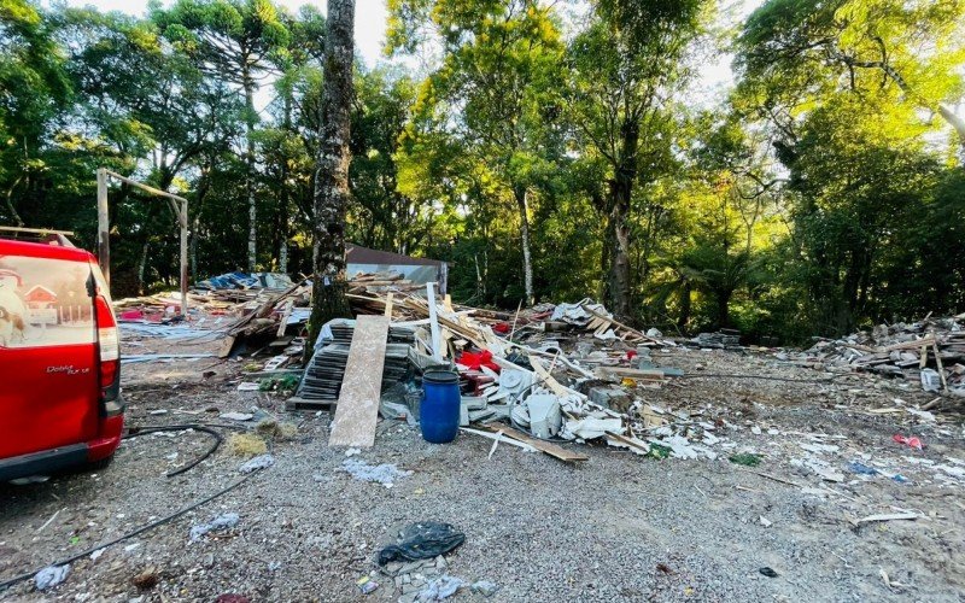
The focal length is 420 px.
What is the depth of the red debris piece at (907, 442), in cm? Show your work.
Opposite edges: (892, 436), (923, 446)
Actual span ~ 34.5 cm
Span in pixels = sqrt((923 - 892)**2 + (446 - 436)**2) = 33 px
Distance = focal length * actual span / span in pixels = 420 * 34.5 / 33 = 439.1 cm
